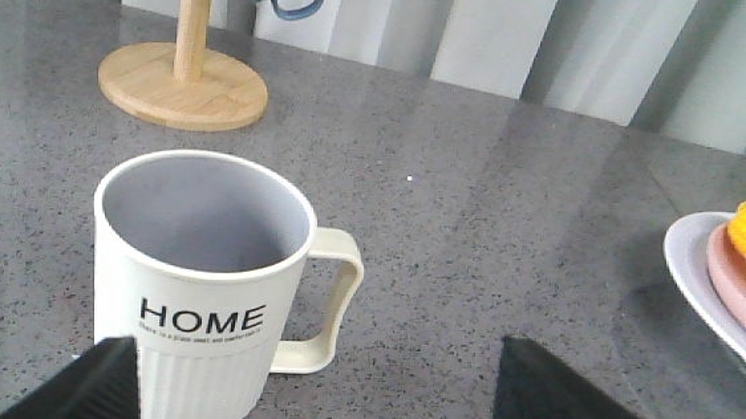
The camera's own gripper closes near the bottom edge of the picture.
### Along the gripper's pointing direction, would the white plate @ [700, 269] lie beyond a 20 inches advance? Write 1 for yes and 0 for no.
0

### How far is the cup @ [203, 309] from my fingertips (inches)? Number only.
4.4

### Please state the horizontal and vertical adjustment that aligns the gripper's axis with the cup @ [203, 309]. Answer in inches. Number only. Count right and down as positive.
-1.6, 1.3

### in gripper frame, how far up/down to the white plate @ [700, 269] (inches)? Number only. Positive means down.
3.9

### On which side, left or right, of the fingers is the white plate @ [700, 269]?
right

